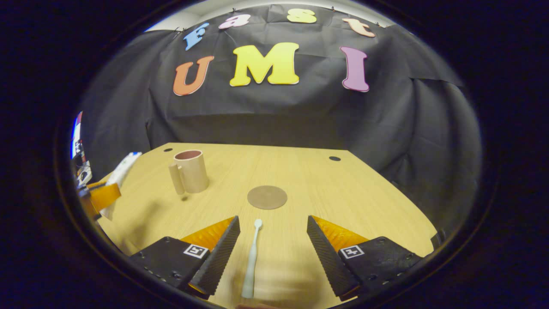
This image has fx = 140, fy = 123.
Input: Determine whether pixel x=306, y=252 is positioned at a distance of less than 7 cm from the camera.
1) Yes
2) No
Output: 2)
Input: For pixel x=279, y=89 and pixel x=226, y=186, whose distance to the camera is larger?
1) pixel x=279, y=89
2) pixel x=226, y=186
Output: 1)
Input: Pixel x=248, y=86 is how far from the camera?
1) 65 cm
2) 40 cm
Output: 1)
Input: How far away from the viewer does pixel x=308, y=250 sit?
1) 18 cm
2) 12 cm
3) 9 cm
4) 6 cm
Output: 1)
Input: Distance of pixel x=276, y=199 from the lens?
1) 32 cm
2) 16 cm
Output: 1)
Input: What is the distance between the camera and pixel x=366, y=86?
1) 84 cm
2) 185 cm
3) 125 cm
4) 57 cm
Output: 4)
Input: I'm wondering how far pixel x=248, y=86 is from pixel x=306, y=252.
1) 146 cm
2) 80 cm
3) 481 cm
4) 265 cm
Output: 2)
